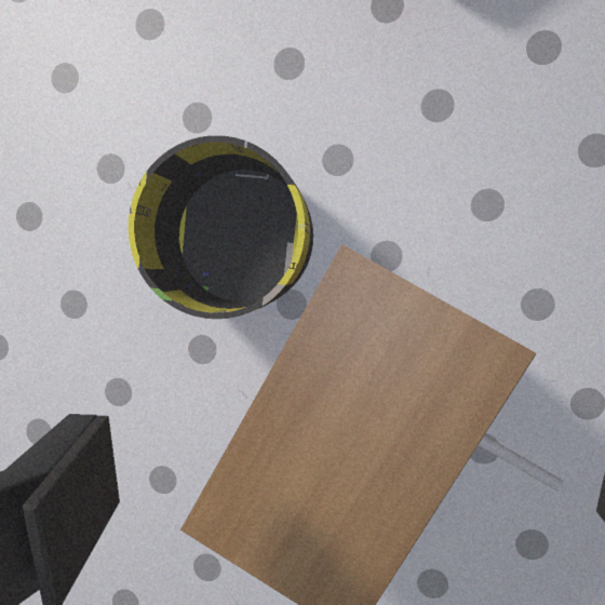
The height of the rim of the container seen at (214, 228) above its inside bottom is 1.6 inches.
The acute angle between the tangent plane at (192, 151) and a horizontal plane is 89°.
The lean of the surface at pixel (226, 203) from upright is 90°.
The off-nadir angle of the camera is 8°.
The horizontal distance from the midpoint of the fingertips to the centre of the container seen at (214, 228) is 3.0 inches.
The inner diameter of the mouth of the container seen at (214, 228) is 2.4 inches.
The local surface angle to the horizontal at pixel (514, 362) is 0°.
